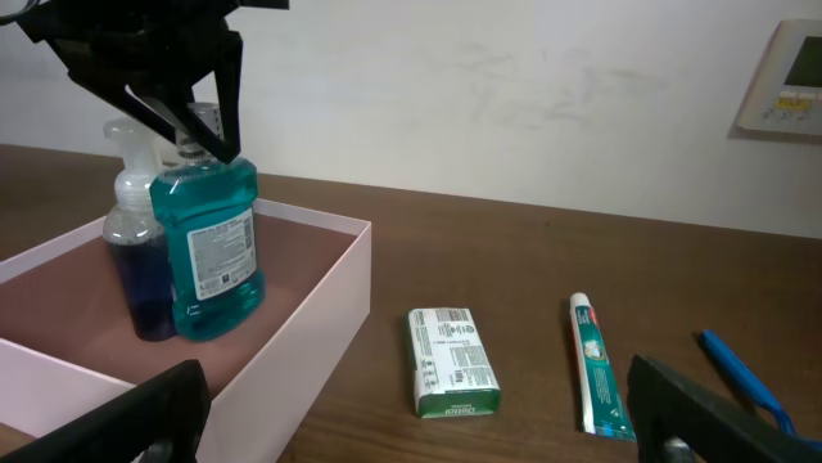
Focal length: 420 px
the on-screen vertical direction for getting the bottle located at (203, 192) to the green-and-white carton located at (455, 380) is down
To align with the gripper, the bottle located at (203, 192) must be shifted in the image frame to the right.
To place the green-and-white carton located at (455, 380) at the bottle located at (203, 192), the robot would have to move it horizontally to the left in the image.
